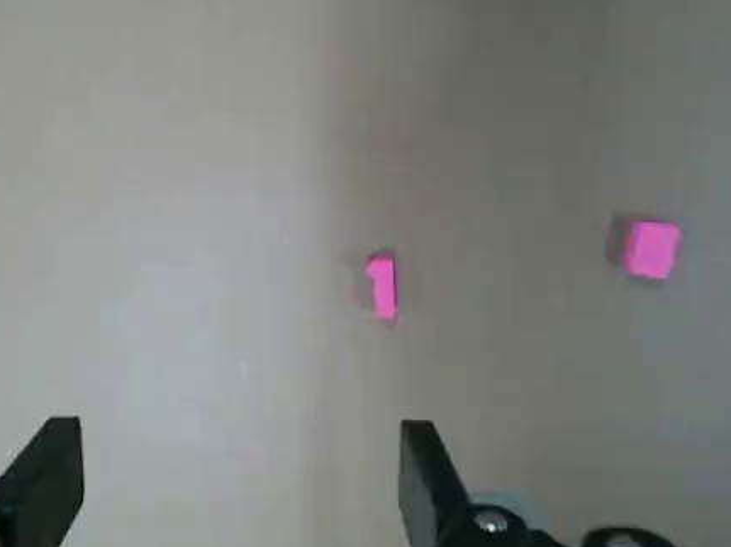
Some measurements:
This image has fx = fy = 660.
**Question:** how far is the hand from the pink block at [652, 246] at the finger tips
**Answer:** About 335 millimetres

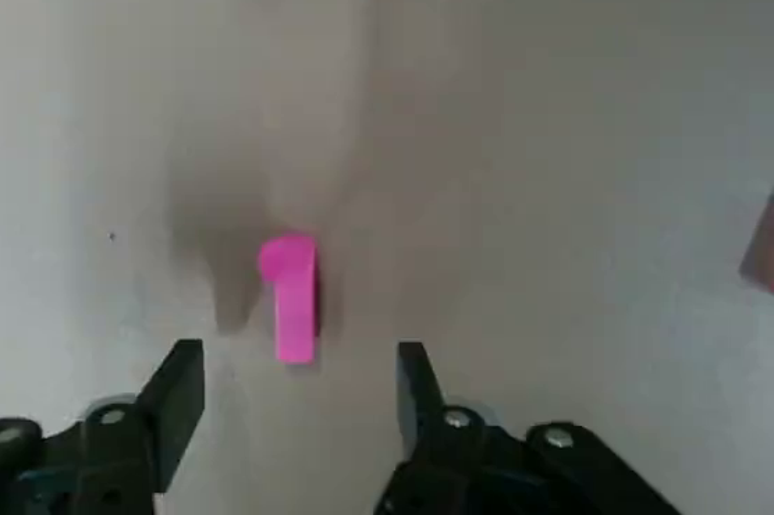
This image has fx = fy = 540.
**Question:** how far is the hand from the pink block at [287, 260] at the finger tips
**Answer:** About 30 millimetres

